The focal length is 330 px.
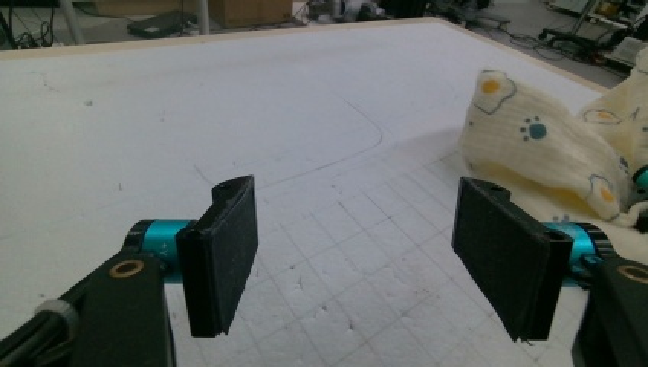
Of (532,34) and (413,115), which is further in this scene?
(532,34)

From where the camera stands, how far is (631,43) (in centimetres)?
261.7

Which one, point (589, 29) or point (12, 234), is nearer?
point (12, 234)

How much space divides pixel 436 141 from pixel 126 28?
2283 millimetres

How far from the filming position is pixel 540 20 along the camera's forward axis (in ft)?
11.254

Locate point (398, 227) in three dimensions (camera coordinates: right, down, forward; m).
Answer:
(0.043, 0.025, 0.192)

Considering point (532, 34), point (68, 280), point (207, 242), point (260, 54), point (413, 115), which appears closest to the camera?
point (207, 242)

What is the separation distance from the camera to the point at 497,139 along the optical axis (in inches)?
8.26

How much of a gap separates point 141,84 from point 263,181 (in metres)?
0.154

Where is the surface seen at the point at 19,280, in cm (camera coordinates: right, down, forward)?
(-12.9, 4.1, 14.0)

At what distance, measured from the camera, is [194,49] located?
33.7 centimetres

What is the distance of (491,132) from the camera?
0.211 meters

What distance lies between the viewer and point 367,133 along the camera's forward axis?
0.262 m

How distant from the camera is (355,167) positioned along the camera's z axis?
228mm

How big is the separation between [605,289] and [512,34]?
363.7 cm

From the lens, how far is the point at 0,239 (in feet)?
0.501

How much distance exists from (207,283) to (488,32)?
3.492 m

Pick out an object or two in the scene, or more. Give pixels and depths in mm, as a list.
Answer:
- cloth (535, 144): 199 mm
